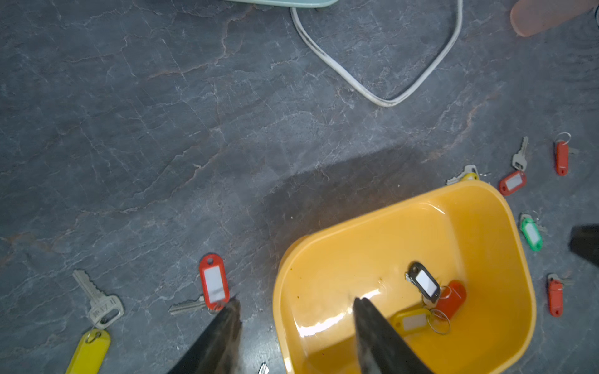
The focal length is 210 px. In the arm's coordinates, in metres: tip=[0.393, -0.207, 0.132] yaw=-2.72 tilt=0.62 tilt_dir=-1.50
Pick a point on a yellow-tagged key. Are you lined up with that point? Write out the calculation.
Yellow-tagged key: at (94, 343)
Spot straight below the gripper: (278, 271)
Gap right in the picture ≈ -0.146 m
Gap up in the picture ≈ -0.063 m
Picture right, in the arm's axes = (cos(yaw), sin(yaw)) = (cos(-2.72), sin(-2.72)) = (-0.912, -0.409)
Picture up, in the arm's axes = (-sin(yaw), cos(yaw)) = (0.409, -0.912)
Move = gap right × picture right + gap up × picture up = -0.146 × (-0.912, -0.409) + (-0.063) × (0.409, -0.912) = (0.107, 0.117) m
Goal = tip + move = (0.393, -0.207) + (0.107, 0.117) = (0.500, -0.090) m
Length of the move = √(0.107² + 0.117²) = 0.159 m
Lined up (within 0.02 m)? 0.159 ≥ 0.02, so no
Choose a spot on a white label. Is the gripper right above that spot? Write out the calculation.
White label: at (215, 289)
Spot straight below the gripper: (278, 271)
Gap right in the picture ≈ -0.051 m
Gap up in the picture ≈ -0.028 m
Picture right, in the arm's axes = (cos(yaw), sin(yaw)) = (cos(-2.72), sin(-2.72)) = (-0.912, -0.409)
Picture up, in the arm's axes = (-sin(yaw), cos(yaw)) = (0.409, -0.912)
Move = gap right × picture right + gap up × picture up = -0.051 × (-0.912, -0.409) + (-0.028) × (0.409, -0.912) = (0.035, 0.046) m
Goal = tip + move = (0.393, -0.207) + (0.035, 0.046) = (0.428, -0.161) m
Length of the move = √(0.035² + 0.046²) = 0.058 m
Lined up (within 0.02 m)? 0.058 ≥ 0.02, so no
